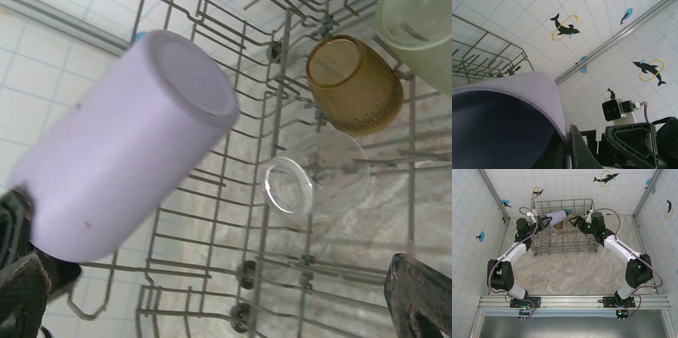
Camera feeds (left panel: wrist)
Operator: What planar nudge makes the fingers point straight at the lilac cup at [128, 145] (millimeters)?
Robot: Left by 38 millimetres, up by 4 millimetres
Operator: What distance separates the pale green cup at [443, 19] from the camera (millimeters)?
Robot: 192 millimetres
Operator: The pale green cup at [443, 19]: left or right of the hand?
Robot: Right
Operator: how far ahead of the gripper tips is the amber cup at [354, 85] along its axis
[millimeters]
Robot: 202 millimetres
Operator: If I wanted my jaws lined up with the amber cup at [354, 85], how far would I slide sideways (millimeters)?
Robot: Right by 111 millimetres
Operator: How far must I push the gripper forward so the fingertips line up with the lilac cup at [128, 145] (millimeters)?
Robot: 71 millimetres
